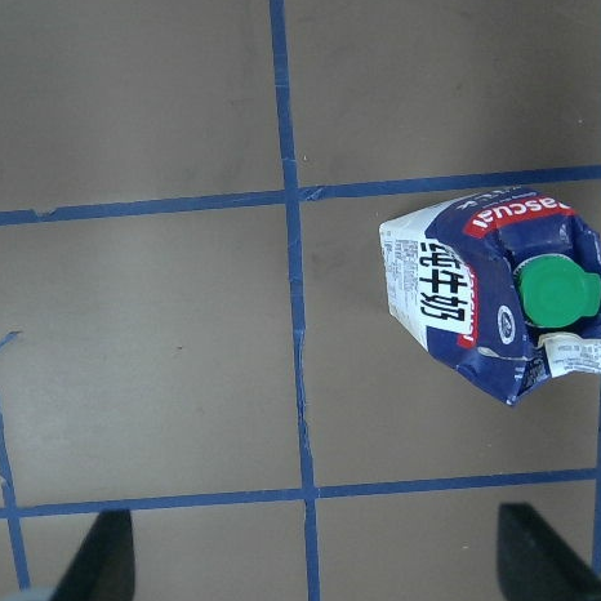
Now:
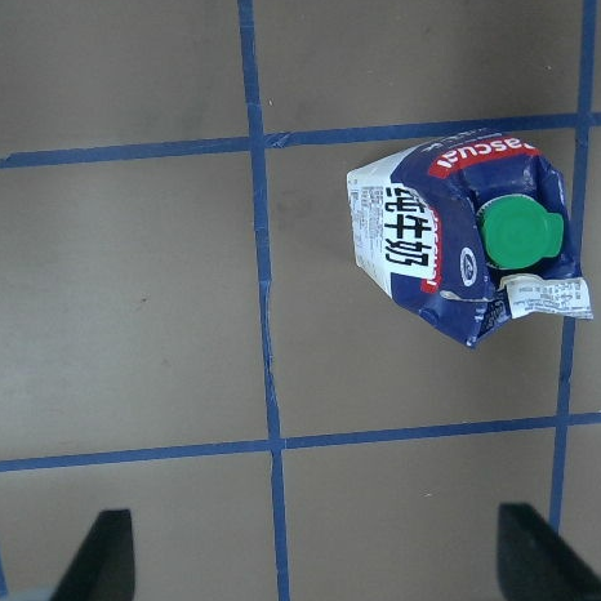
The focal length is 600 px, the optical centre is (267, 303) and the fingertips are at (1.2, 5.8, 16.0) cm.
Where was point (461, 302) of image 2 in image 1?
[499, 359]
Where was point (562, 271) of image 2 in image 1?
out of view
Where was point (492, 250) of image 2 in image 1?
[530, 309]
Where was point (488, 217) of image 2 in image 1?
[525, 276]
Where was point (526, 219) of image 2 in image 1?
[564, 279]
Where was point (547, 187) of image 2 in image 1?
[583, 247]
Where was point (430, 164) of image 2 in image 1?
[465, 223]
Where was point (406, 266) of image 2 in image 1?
[442, 320]
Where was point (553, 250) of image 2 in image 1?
[592, 310]
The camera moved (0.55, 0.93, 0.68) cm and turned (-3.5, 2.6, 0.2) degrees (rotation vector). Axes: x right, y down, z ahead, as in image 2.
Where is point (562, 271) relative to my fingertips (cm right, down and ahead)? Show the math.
Same point in image 1: out of view, so can't triangulate
Estimated depth ≈ 25.9 cm
Right of the camera = (x − centre x) × depth / focal length = (562 − 267) × 25.9 / 600 = 12.7 cm
Down from the camera = (y − centre y) × depth / focal length = (271 − 303) × 25.9 / 600 = -1.4 cm
From the fingertips = (right, down, depth) − fingertips = (12.7, -1.4, 25.9) − (1.2, 5.8, 16.0) = (11.5, -7.2, 9.9) cm
Is that point where the fingertips would close? no
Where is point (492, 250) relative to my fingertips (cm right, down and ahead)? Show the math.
Same point in image 1: (530, 309)
Lens distortion: small
Corrected for the turn = (530, 309) rotated by (3.5, -2.6, -0.2) degrees = (498, 272)
Parallax in y = 272 − 250 = 22 px
Pixels from centre = 272 − 303 = -31 px
Depth = (focal length × move down − pixels from centre × move ahead) / parallax = (600 × 0.93 − (-31) × 0.68) / 22 = (558 − (-21.08)) / 22 = 579.08 / 22 = 26.3 cm
Right of the camera = (x − centre x) × depth / focal length = (492 − 267) × 26.3 / 600 = 9.9 cm
Down from the camera = (y − centre y) × depth / focal length = (250 − 303) × 26.3 / 600 = -2.3 cm
From the fingertips = (right, down, depth) − fingertips = (9.9, -2.3, 26.3) − (1.2, 5.8, 16.0) = (8.7, -8.1, 10.3) cm
Is that point where the fingertips would close? no
